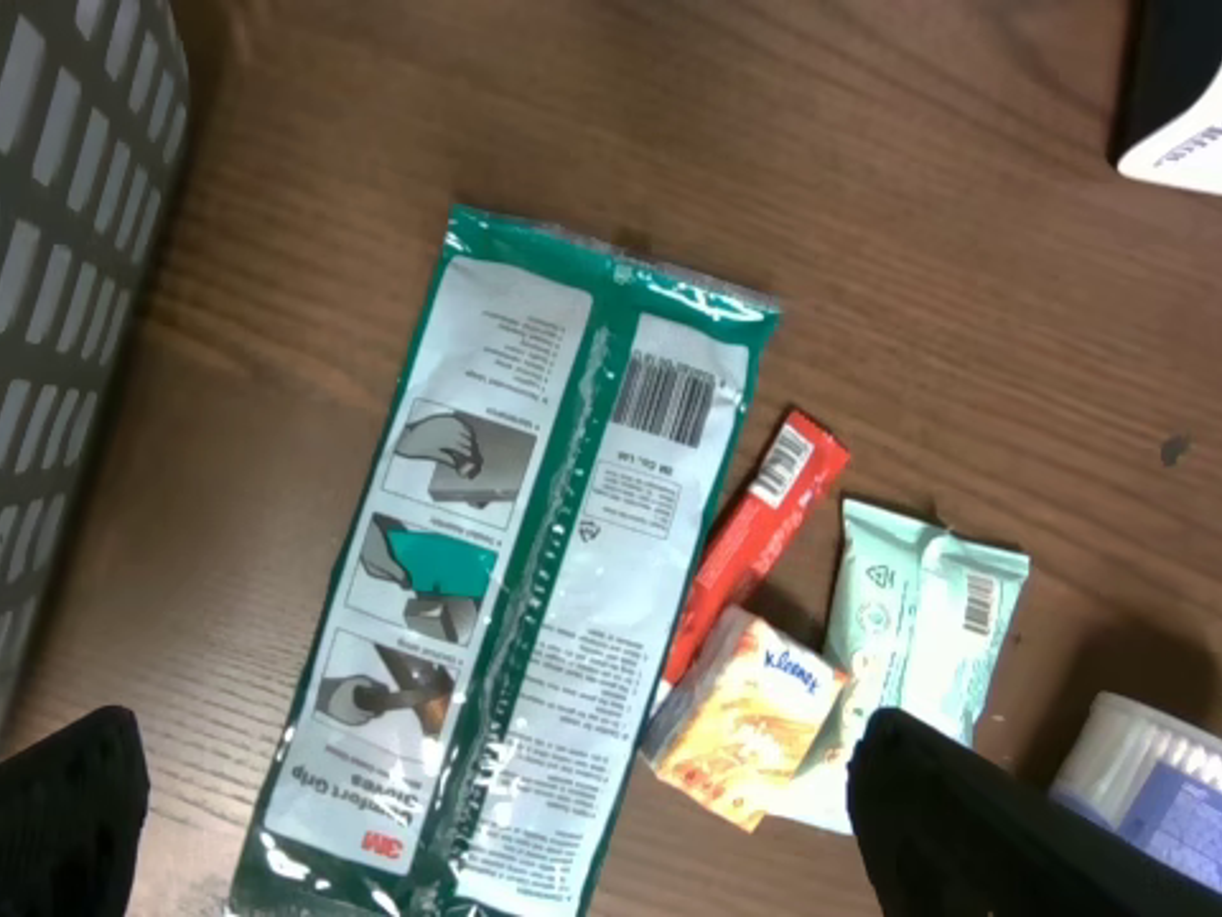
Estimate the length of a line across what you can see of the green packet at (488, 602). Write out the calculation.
Actual size ≈ 13.1 cm
Edge pixels: (342, 555), (662, 658)
Size in pixels = √((662 − 342)² + (658 − 555)²) = 336 px
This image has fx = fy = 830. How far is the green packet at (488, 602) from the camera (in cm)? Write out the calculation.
Distance from the camera = focal length × actual size ÷ size in pixels = 830 × 13.1 ÷ 336 = 32.4 cm
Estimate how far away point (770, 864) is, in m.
0.350
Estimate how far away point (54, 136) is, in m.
0.191
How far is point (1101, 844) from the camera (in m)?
0.062
